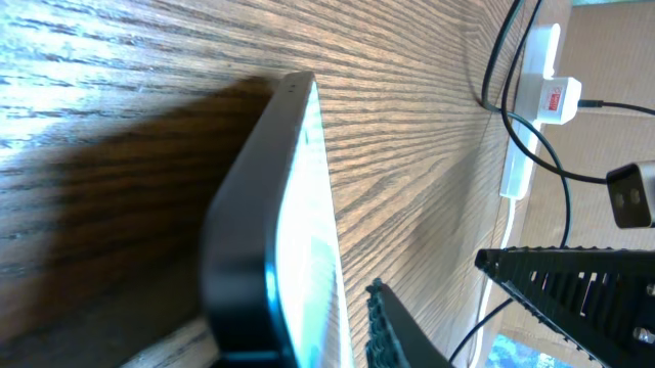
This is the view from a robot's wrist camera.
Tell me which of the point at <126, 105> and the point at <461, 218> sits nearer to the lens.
The point at <126, 105>.
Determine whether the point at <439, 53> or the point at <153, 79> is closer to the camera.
The point at <153, 79>.
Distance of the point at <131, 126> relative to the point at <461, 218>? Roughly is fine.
28cm.
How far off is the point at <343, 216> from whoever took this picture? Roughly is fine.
14cm.
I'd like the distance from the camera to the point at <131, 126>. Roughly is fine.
7cm.
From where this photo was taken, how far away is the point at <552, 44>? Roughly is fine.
37cm.
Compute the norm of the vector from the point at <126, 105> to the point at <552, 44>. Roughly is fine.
45cm.
